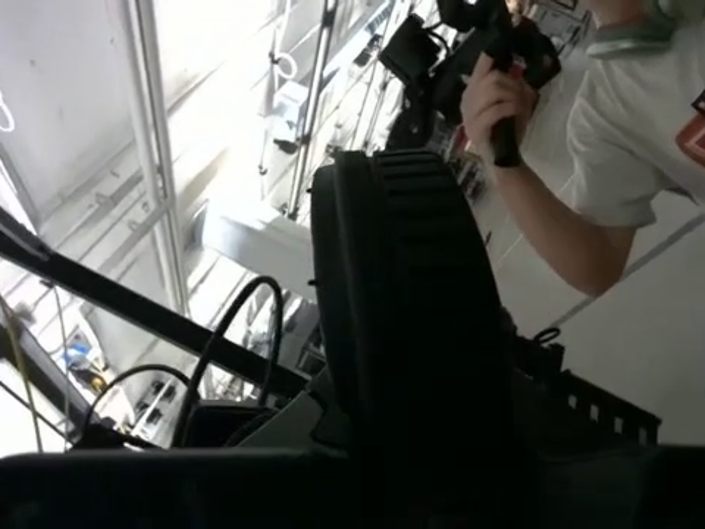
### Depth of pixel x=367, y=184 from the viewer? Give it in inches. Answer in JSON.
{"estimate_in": 3.5}

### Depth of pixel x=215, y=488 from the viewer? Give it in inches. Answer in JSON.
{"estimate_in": 1.4}

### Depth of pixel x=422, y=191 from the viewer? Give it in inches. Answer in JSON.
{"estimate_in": 3.5}

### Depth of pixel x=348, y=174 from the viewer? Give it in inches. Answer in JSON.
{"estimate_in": 3.6}

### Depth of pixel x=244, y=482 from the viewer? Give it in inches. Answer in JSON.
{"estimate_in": 1.4}

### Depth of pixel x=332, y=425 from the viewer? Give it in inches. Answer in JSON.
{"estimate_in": 2.5}

